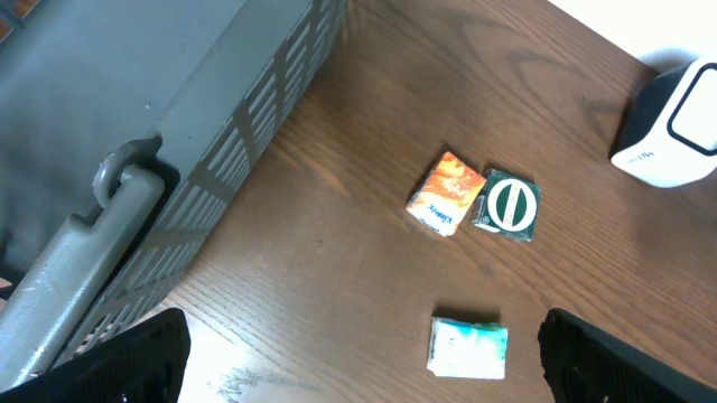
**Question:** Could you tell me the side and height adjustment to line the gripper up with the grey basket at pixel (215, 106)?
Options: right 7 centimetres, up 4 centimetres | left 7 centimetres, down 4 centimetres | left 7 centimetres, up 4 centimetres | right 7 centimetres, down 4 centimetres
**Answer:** left 7 centimetres, up 4 centimetres

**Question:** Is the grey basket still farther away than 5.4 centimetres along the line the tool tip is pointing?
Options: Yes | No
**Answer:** Yes

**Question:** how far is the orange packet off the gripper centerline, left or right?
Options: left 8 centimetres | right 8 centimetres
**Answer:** right 8 centimetres

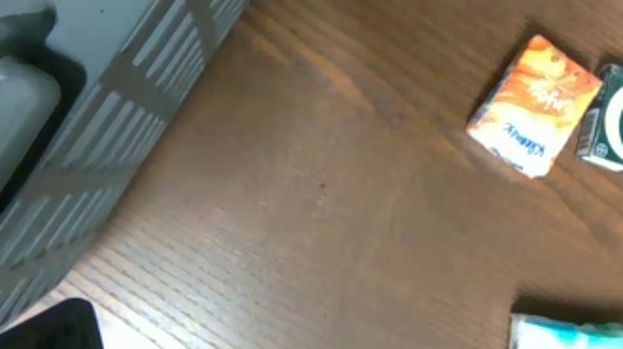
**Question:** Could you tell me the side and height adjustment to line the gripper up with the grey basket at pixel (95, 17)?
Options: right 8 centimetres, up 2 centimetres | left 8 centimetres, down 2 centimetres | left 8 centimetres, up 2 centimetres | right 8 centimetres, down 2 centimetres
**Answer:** left 8 centimetres, up 2 centimetres

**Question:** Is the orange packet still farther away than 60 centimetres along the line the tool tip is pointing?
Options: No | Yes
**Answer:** No

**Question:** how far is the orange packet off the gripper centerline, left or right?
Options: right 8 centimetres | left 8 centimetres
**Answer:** right 8 centimetres

